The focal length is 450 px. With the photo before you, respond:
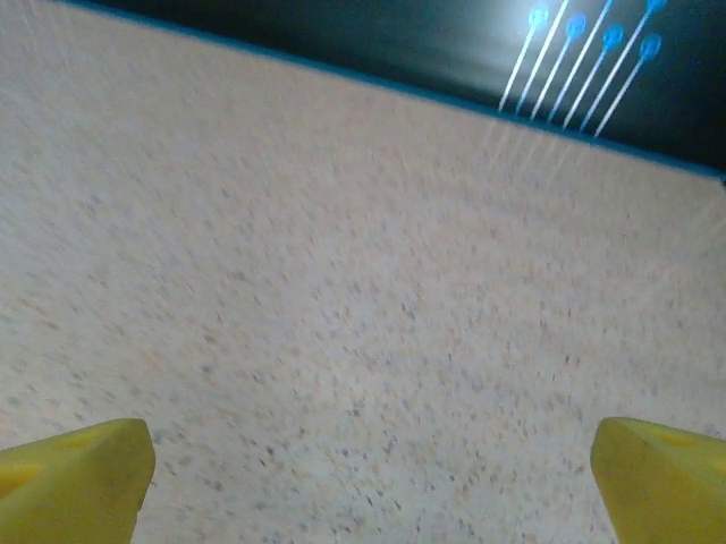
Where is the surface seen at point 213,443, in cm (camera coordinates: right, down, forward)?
(-6.5, 7.2, 19.0)

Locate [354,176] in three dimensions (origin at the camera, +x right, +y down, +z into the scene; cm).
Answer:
(-0.8, -7.6, 33.8)

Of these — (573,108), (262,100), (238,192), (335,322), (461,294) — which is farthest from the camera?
(573,108)

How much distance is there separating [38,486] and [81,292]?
19.1cm

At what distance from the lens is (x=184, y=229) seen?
0.27 meters

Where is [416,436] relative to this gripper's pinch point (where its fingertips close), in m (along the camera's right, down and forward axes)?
(0.023, 0.041, 0.115)

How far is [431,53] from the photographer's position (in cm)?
46.0

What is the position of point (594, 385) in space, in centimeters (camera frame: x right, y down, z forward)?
(12.9, 6.1, 24.6)

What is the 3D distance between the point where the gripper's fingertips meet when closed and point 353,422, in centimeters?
12.0

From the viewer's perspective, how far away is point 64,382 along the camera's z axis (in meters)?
0.20

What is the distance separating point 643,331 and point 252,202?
0.879 feet

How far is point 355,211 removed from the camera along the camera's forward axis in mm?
310

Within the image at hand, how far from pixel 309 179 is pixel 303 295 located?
10.9 centimetres

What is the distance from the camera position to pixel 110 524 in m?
0.08

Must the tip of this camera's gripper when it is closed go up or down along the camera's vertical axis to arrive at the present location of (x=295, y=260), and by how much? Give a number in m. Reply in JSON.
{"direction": "up", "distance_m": 0.045}

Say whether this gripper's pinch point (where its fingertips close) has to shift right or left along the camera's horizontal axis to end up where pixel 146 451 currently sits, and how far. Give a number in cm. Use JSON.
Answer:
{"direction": "left", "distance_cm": 4.7}

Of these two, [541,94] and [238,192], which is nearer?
[238,192]

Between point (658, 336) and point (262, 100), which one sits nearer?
point (658, 336)

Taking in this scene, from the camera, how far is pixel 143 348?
21.3 cm

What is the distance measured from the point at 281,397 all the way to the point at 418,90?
38.7 cm

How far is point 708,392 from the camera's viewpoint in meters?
0.26

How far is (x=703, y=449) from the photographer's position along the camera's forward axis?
0.241 feet

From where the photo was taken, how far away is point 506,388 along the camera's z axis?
0.771 feet

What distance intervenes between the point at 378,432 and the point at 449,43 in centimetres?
40.3

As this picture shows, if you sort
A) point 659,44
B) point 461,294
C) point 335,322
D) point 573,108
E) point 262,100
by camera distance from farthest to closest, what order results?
1. point 573,108
2. point 659,44
3. point 262,100
4. point 461,294
5. point 335,322

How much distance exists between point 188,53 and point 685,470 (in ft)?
1.59

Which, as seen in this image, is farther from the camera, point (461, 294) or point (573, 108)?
point (573, 108)
